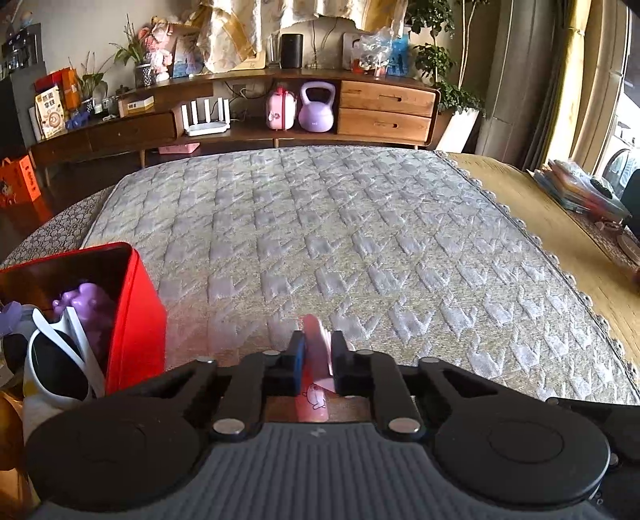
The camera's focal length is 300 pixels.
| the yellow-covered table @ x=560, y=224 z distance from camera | 35 cm |
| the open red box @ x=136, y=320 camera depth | 14 cm |
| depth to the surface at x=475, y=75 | 132 cm |
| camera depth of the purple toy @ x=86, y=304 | 14 cm |
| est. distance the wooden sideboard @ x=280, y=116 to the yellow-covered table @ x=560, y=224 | 134 cm |
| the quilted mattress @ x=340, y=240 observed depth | 28 cm |
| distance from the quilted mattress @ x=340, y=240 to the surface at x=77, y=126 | 190 cm |
